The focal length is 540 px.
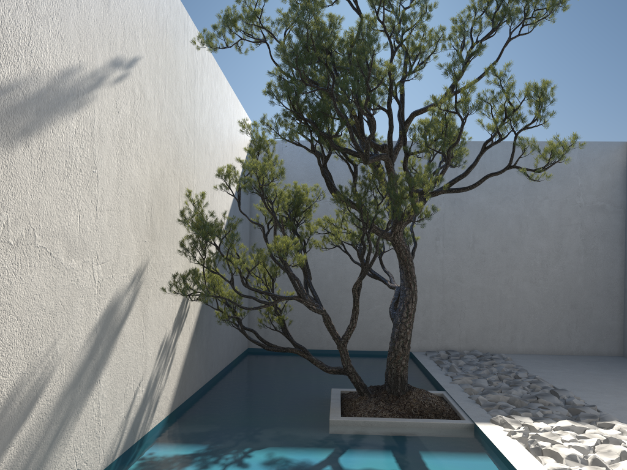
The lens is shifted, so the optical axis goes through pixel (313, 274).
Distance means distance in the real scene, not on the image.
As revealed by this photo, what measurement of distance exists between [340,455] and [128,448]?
48.1 inches

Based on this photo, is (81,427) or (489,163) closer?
(81,427)

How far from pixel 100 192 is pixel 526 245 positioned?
576cm

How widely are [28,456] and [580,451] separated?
288 cm

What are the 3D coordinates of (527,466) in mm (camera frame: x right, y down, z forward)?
(1150, 1034, 2910)

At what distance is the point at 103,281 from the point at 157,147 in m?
1.16

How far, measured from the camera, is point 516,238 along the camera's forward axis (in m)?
7.01

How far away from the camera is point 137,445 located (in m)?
3.24

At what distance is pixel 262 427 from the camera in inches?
147

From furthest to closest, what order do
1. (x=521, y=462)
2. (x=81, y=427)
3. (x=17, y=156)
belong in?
(x=521, y=462)
(x=81, y=427)
(x=17, y=156)

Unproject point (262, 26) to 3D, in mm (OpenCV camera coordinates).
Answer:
(-333, -1618, 3527)

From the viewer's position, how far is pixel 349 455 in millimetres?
3186

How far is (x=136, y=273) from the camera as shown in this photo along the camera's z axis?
10.4 feet

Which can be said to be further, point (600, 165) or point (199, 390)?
point (600, 165)

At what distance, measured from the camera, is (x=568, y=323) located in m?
6.98

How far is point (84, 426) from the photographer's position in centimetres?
255

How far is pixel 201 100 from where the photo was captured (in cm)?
459

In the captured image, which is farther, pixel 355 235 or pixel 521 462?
pixel 355 235

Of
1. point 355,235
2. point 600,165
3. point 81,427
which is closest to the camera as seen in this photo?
point 81,427

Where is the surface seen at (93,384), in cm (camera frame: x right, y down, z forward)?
(-107, 54, 265)

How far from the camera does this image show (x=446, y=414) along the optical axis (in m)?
3.96

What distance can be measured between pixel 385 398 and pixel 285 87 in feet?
7.67

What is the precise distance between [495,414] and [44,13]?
12.0ft
